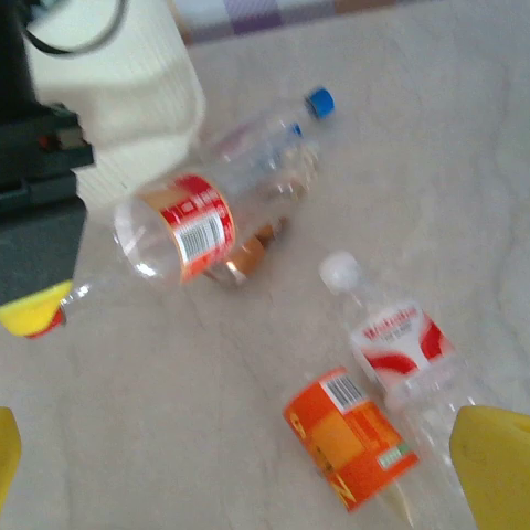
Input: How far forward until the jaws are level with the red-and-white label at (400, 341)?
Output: around 0.170 m
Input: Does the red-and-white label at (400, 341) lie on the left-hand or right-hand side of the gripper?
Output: right
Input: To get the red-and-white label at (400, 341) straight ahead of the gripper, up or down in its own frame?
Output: down
